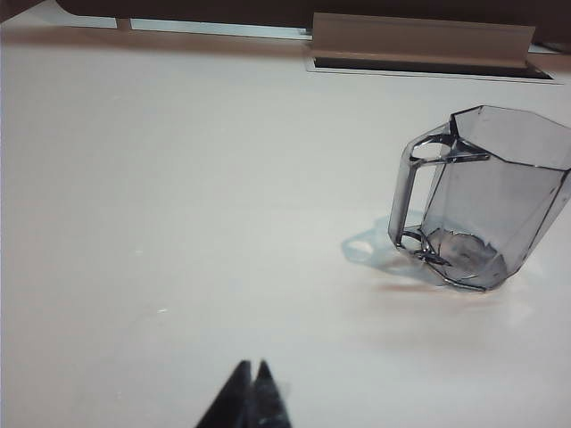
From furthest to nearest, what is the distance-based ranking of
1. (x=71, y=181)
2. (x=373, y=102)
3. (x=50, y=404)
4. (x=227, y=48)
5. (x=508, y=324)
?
(x=227, y=48), (x=373, y=102), (x=71, y=181), (x=508, y=324), (x=50, y=404)

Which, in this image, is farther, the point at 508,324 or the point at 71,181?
the point at 71,181

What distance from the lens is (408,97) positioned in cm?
53.5

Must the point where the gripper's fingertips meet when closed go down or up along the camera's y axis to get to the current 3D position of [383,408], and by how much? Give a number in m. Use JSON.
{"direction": "down", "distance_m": 0.063}

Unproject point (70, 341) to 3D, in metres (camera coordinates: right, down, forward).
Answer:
(-0.125, 0.071, 0.228)

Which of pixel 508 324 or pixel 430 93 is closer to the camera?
pixel 508 324

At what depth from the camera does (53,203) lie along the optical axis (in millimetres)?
318

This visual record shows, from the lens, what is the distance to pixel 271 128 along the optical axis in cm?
44.1

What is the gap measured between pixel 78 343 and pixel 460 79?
589mm

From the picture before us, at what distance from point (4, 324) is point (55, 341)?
3.5cm

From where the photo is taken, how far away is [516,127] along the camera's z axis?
267mm

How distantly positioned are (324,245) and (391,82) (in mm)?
362

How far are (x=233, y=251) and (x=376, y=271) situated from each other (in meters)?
0.10

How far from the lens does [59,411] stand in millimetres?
199

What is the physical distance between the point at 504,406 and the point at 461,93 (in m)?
0.45

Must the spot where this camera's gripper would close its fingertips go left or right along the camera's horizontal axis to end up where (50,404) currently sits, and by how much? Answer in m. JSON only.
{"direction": "left", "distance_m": 0.111}

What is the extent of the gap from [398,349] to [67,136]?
359 mm

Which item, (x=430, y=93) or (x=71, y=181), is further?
(x=430, y=93)

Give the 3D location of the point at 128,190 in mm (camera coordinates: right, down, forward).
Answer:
(-137, -21, 338)

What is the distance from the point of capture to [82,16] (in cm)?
66.3

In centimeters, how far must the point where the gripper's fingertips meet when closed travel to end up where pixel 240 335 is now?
14.9

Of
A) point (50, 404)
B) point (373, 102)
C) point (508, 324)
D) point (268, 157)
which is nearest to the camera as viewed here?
point (50, 404)

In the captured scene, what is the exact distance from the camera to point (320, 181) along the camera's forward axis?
0.37 meters

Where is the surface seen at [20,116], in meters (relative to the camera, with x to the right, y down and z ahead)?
(-0.283, -0.103, 0.422)

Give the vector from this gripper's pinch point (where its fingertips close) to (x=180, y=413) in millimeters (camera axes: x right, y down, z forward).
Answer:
(-47, 61, 107)

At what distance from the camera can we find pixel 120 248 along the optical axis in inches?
11.29

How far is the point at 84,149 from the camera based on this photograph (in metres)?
0.38
